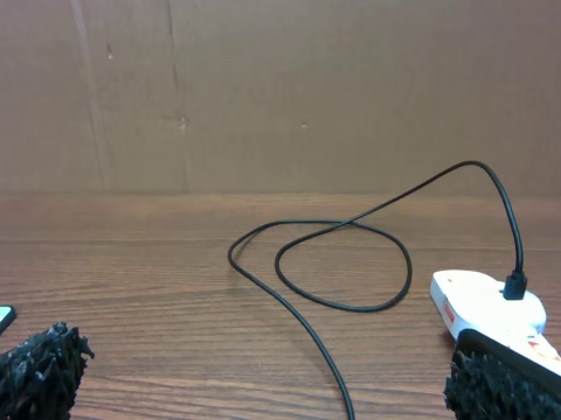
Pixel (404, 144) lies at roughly 60.1 cm from the camera.
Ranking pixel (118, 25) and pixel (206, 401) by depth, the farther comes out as pixel (118, 25).
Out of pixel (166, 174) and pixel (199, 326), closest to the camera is pixel (199, 326).
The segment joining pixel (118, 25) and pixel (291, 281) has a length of 44.7 cm.
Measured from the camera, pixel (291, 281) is 41.8 cm away.
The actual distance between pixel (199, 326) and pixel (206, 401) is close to 8.4 cm.
